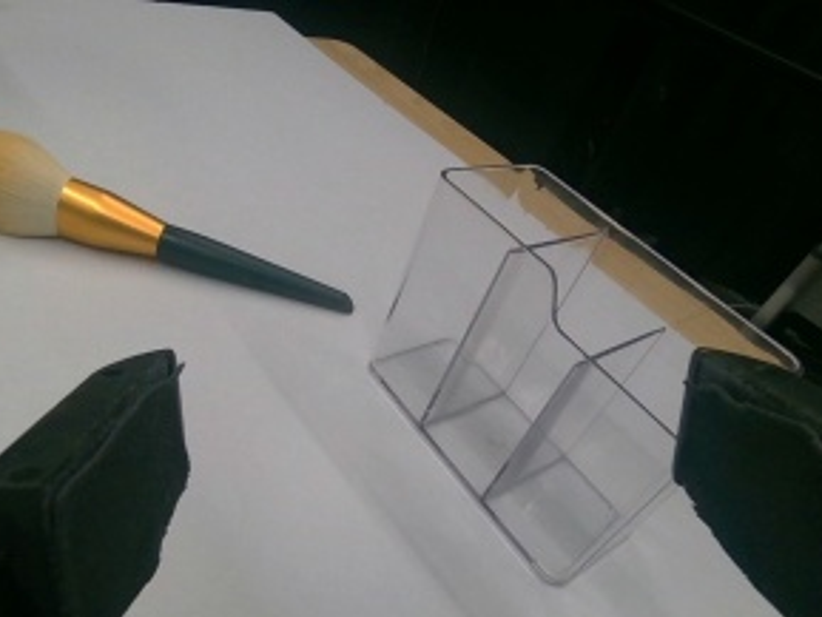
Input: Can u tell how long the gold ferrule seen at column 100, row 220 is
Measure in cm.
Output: 4.5
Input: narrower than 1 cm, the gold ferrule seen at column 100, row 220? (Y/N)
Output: N
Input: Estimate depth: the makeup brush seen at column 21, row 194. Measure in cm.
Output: 27.1
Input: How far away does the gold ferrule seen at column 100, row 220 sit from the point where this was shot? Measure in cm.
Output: 28.4
